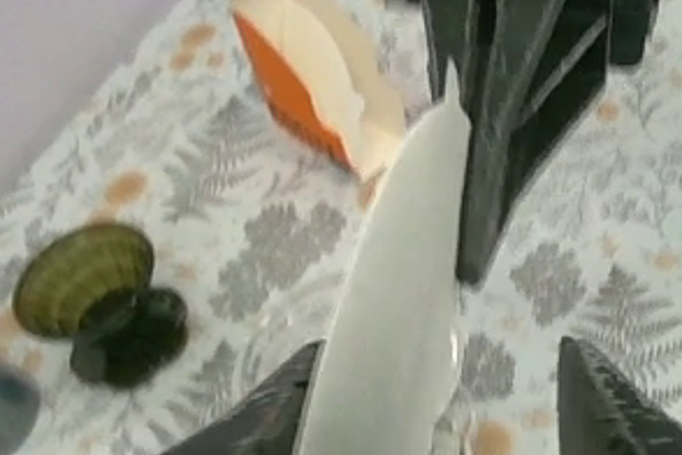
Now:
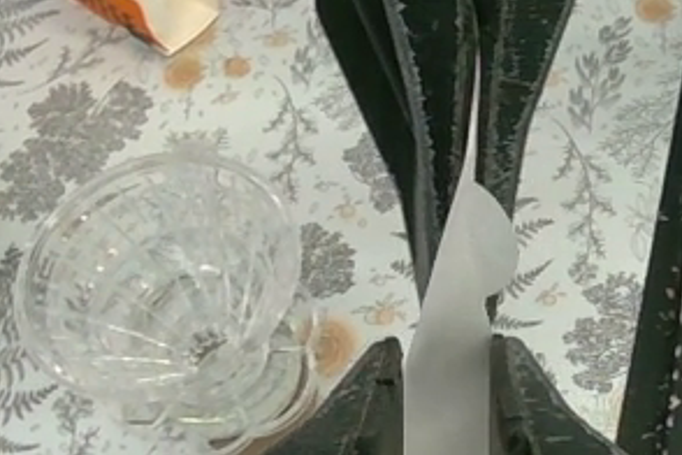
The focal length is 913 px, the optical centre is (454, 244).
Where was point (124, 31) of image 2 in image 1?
[326, 160]
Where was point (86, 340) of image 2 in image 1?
hidden
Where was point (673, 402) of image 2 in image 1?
out of view
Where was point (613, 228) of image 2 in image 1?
out of view
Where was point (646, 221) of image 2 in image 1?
out of view
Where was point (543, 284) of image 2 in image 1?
out of view
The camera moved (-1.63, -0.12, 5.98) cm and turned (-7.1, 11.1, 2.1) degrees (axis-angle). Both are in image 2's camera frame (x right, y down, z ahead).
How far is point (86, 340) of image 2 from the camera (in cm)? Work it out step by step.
Match in image 1: hidden, so can't triangulate
Estimated depth: about 32.9 cm
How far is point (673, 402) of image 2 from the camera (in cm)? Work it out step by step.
Match in image 1: out of view, so can't triangulate
Estimated depth: about 51.4 cm
